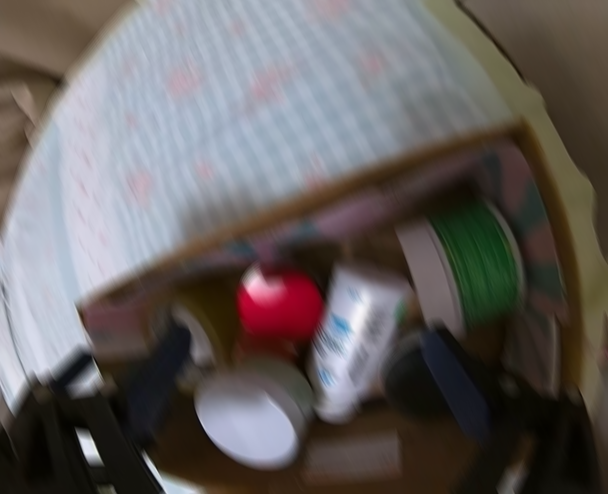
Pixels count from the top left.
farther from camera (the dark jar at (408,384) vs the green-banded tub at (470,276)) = The dark jar
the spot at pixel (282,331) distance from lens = 6.4 in
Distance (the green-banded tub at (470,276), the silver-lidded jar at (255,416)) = 5.1 in
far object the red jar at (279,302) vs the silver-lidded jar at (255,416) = The red jar
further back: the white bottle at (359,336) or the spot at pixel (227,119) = The spot at pixel (227,119)
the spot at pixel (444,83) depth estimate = 5.8 in
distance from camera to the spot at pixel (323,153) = 7.2 in
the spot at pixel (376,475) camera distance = 4.4 in
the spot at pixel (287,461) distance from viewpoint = 5.8 in
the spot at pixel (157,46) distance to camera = 9.1 in
